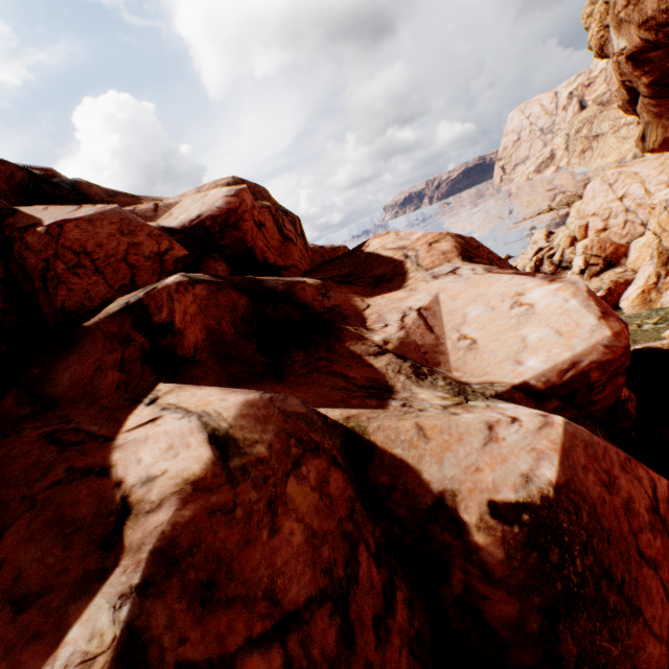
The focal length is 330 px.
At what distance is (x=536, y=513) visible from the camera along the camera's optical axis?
536cm

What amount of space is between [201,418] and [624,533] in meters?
7.74

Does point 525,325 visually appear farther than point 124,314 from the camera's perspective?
Yes

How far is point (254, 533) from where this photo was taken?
4.62m

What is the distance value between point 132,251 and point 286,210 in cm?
1339

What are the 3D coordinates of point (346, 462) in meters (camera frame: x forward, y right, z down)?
(6.31, 0.23, 2.42)

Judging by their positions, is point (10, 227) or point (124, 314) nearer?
point (124, 314)

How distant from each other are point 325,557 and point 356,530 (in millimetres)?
730

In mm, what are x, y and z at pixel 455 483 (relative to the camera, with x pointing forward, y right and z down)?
(6066, 2190, 2701)

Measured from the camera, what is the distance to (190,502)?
4.52 metres

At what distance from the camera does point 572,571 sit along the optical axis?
17.1ft

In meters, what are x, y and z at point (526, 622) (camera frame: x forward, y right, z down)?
(5.20, 2.98, 4.48)

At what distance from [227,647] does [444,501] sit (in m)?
3.91

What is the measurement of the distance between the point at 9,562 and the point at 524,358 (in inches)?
440

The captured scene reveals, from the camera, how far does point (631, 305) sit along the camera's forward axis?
2827 centimetres

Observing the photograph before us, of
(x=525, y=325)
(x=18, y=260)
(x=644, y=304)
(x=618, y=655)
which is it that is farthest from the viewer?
(x=644, y=304)

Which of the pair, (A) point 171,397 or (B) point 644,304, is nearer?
(A) point 171,397

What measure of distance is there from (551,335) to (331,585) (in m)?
8.88

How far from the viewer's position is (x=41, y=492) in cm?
474

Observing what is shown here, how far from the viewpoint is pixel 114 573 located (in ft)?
12.3

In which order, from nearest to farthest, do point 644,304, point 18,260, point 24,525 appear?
point 24,525 → point 18,260 → point 644,304

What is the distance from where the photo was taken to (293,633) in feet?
13.2

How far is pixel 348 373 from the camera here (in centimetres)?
958
